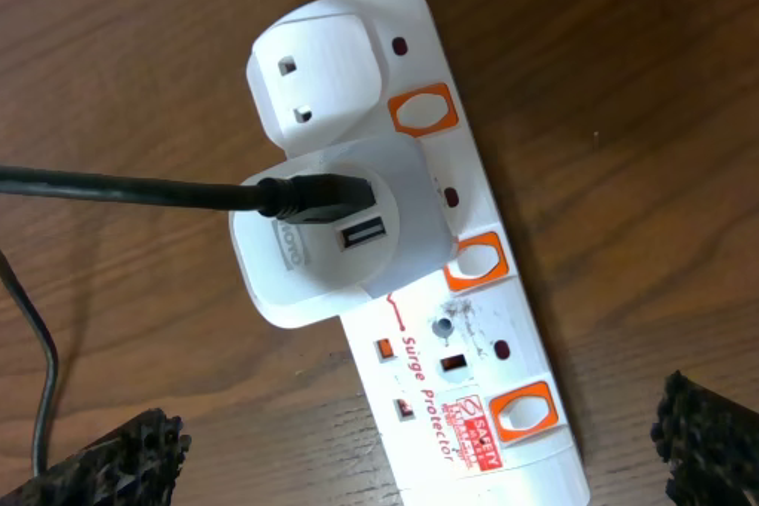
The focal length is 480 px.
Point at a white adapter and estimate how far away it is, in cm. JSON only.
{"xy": [351, 82], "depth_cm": 16.5}
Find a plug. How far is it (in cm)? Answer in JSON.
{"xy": [318, 267], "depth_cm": 14.0}
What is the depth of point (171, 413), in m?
0.23
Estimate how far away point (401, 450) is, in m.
0.17
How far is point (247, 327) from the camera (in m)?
0.21
